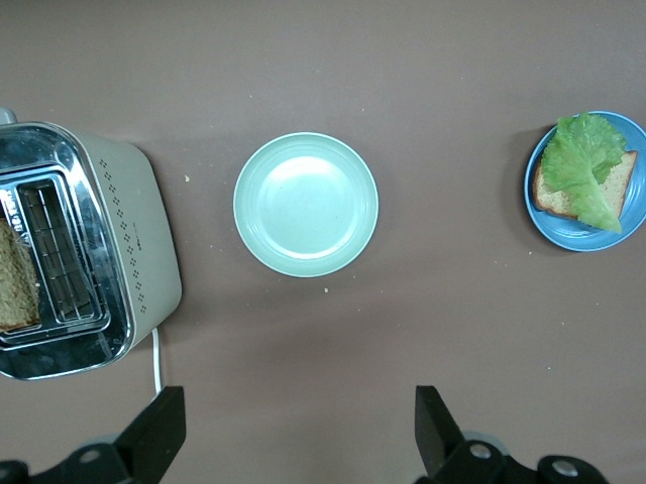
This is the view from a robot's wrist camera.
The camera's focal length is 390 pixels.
**Question:** What depth would a depth sensor at the camera report for the plate at (588, 239)? (Unit: millimetres)
**Answer:** That's 571 mm.

**Question:** what's the real distance the point at (432, 156) to the plate at (588, 239)
(Unit: millimetres)
**Answer:** I'd say 263 mm.

**Question:** depth of the point at (386, 359)
(Unit: millimetres)
**Answer:** 600 mm, roughly.

**Question:** What is the direct line distance between the point at (170, 444) and the point at (458, 158)? (Unit: millimetres)
**Answer:** ~530 mm

